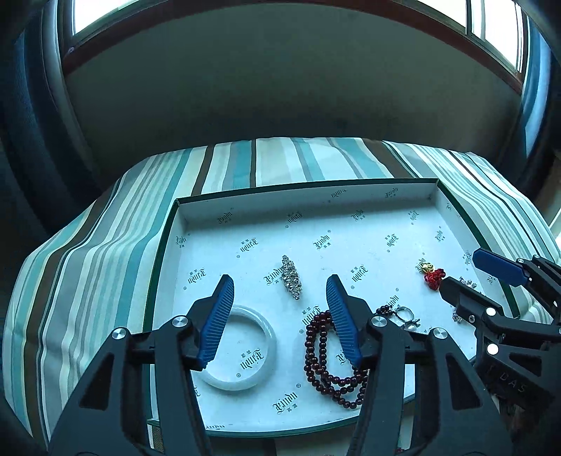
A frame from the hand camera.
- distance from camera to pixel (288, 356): 141 millimetres
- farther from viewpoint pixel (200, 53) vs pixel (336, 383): pixel (200, 53)
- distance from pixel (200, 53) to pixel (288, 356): 656 millimetres
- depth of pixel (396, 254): 198 millimetres
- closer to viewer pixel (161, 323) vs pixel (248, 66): pixel (161, 323)
